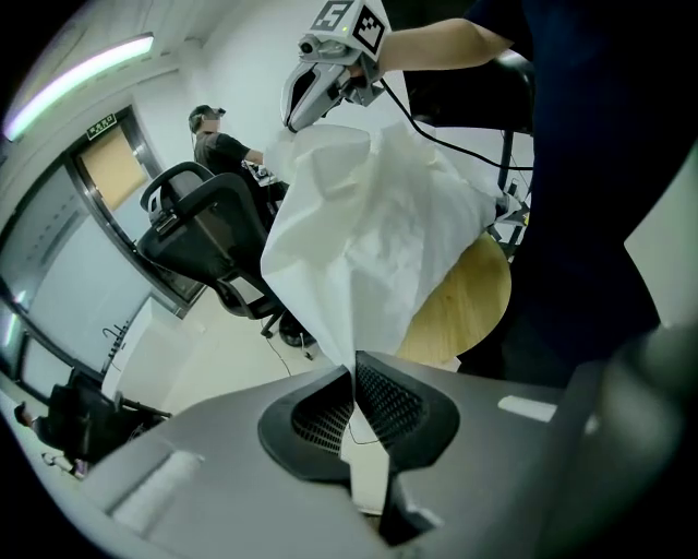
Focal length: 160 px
* **estimated 3D distance, the spot at pixel [317, 358] to the spot at pixel [211, 339] (inches):** 49.9
* **estimated 3D distance, the spot at pixel [297, 364] to the spot at pixel [310, 383] (inches):** 45.4
* **estimated 3D distance, the spot at pixel [232, 209] to the spot at pixel [252, 209] (inches):** 2.6
* **lens-to-spot at pixel [297, 364] distance (inches):** 40.2
* **farther one between the spot at pixel [252, 209] and the spot at pixel [310, 383]:** spot at pixel [252, 209]
* **farther item, the spot at pixel [232, 209] vs the spot at pixel [211, 339]:** spot at pixel [211, 339]
* **the spot at pixel [317, 358] camera range (inches):** 39.8
* **distance from camera to the spot at pixel [486, 290] (inches):** 12.5
